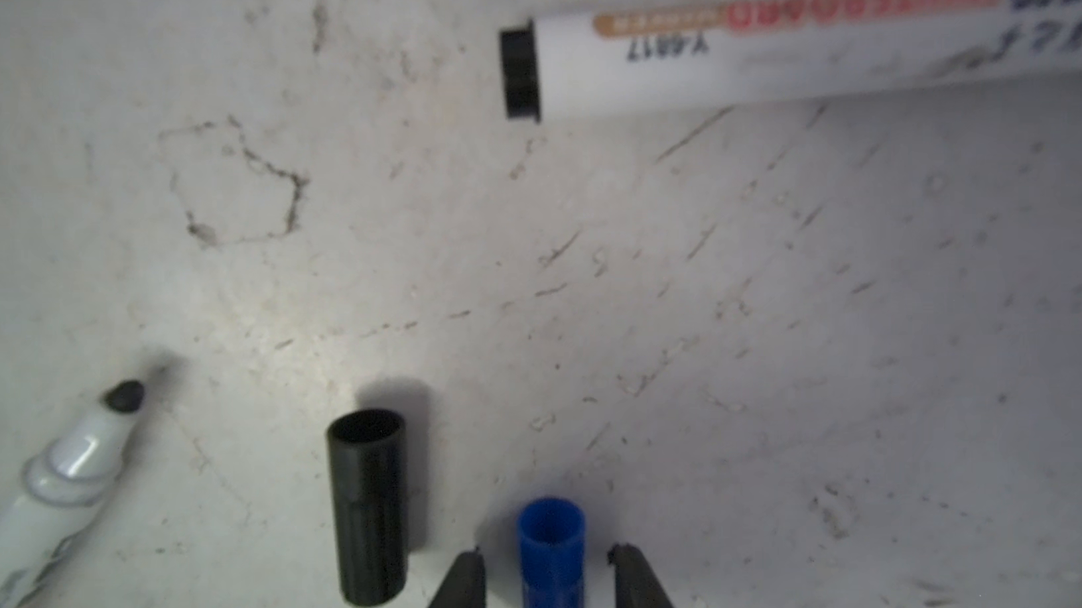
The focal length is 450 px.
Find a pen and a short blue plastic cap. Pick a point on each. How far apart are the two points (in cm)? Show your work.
Pen: pixel (27, 540), depth ≈ 8.1 cm
Short blue plastic cap: pixel (553, 524), depth ≈ 9.4 cm
Difference in the image plane ≈ 9.5 cm
Depth difference = 9.4 - 8.1 = 1.3 cm
Total distance = √(difference in the image plane² + depth difference²) = √(9.5² + 1.3²) = 9.6 cm
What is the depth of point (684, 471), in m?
0.096
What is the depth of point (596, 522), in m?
0.098
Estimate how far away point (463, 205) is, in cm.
8.0
